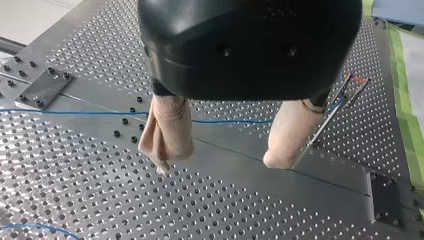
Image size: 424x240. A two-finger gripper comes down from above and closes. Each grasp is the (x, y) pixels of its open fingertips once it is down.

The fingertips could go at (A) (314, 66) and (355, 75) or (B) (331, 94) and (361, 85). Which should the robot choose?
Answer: B

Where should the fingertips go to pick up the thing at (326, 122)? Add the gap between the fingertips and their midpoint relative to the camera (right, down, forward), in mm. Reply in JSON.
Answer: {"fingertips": [[326, 87], [369, 94]], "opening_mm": 73, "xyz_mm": [210, -61, 481]}

